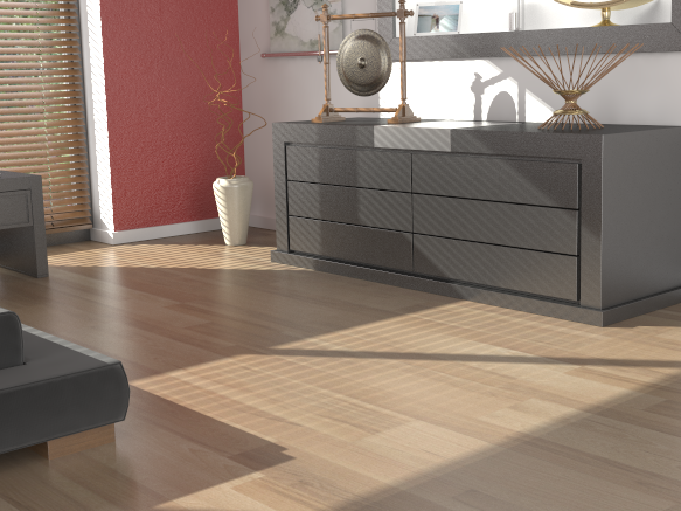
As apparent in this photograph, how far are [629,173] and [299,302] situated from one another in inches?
48.9

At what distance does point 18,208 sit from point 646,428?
283cm

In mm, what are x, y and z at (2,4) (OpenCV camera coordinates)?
(-1563, -1165, 4841)

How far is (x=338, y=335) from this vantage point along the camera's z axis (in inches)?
129

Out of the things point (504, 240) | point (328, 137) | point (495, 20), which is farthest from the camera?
point (495, 20)

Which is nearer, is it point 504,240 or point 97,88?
point 504,240

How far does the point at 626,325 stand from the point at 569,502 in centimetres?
141

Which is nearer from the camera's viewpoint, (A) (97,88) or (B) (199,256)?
(B) (199,256)

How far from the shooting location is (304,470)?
2.17 m

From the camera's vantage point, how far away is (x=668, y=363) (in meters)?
2.85

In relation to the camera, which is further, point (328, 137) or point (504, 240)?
point (328, 137)

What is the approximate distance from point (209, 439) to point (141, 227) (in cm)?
300

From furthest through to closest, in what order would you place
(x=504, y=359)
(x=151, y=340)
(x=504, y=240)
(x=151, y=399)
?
1. (x=504, y=240)
2. (x=151, y=340)
3. (x=504, y=359)
4. (x=151, y=399)

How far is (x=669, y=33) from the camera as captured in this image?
355 cm

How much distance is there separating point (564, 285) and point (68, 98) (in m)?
2.84

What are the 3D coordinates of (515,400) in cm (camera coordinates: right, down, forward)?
(44, 36, 257)

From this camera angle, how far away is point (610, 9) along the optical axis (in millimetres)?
3889

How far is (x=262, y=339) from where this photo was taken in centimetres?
324

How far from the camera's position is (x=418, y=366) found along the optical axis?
2893 millimetres

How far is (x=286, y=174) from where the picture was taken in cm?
444

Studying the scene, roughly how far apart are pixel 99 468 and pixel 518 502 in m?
0.88

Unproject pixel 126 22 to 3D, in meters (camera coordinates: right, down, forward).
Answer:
(-1.04, -1.13, 5.06)

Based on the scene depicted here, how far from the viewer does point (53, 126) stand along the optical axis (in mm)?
5132
